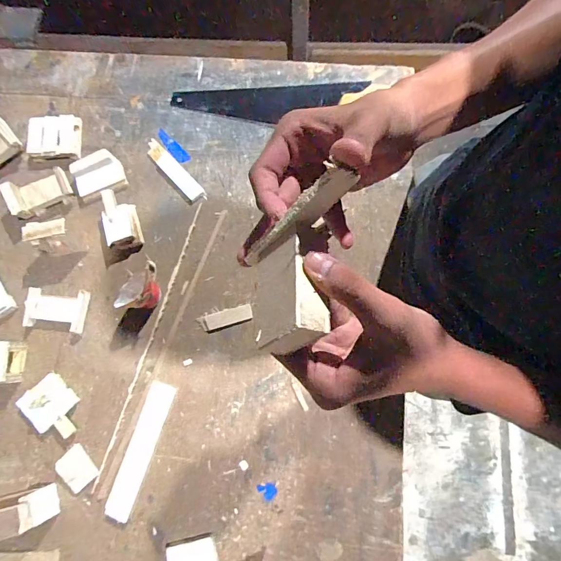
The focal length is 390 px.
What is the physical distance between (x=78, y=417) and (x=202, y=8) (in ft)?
3.942

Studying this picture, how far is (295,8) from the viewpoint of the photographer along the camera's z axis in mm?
1186

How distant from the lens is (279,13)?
1.204 meters

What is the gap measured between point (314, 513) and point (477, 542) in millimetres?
989

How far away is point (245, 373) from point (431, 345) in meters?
0.423

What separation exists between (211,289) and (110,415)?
25.1cm

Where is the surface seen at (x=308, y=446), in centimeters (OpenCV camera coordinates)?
(4.4, 25.4, 59.9)

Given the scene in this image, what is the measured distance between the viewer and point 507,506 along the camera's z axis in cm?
127.0

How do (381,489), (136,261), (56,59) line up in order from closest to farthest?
(381,489)
(136,261)
(56,59)

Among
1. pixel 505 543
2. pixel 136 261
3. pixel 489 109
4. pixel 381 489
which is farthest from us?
pixel 505 543

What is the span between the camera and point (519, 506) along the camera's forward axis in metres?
1.273

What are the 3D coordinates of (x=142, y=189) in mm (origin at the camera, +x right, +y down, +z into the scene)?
(-239, -158, 679)

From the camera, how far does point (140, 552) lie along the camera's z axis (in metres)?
0.582

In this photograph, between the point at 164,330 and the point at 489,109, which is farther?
the point at 164,330

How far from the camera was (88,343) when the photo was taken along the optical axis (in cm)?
63.4

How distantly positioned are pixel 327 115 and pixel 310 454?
50.3 centimetres

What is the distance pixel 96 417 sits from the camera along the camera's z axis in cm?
61.5

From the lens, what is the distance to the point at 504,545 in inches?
48.24

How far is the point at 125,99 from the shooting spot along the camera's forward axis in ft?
2.316

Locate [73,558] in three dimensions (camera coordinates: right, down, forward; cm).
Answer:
(-30.8, 41.4, 58.2)

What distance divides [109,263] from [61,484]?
1.151ft

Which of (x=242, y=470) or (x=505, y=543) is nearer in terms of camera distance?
(x=242, y=470)

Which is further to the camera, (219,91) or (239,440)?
(219,91)
